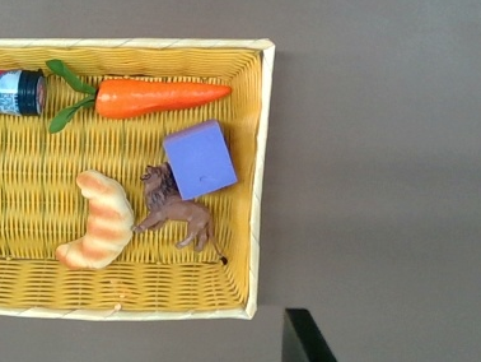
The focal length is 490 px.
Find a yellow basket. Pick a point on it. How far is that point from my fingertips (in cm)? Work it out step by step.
Where the fingertips would meet: pixel (143, 319), depth ~ 16.4 cm
Yellow basket: pixel (73, 306), depth ~ 53.0 cm
Forward = object depth - fingertip depth = 53.0 - 16.4 = 36.6 cm
Right of the fingertips ~ -10.1 cm
Down from the fingertips ~ 12.0 cm
Straight-line distance = sqrt(forward**2 + right**2 + down**2) = sqrt(36.6**2 + (-10.1)**2 + 12.0**2) = 39.8 cm
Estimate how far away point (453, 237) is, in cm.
57.2
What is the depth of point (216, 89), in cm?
52.4
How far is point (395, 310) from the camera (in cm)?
58.8
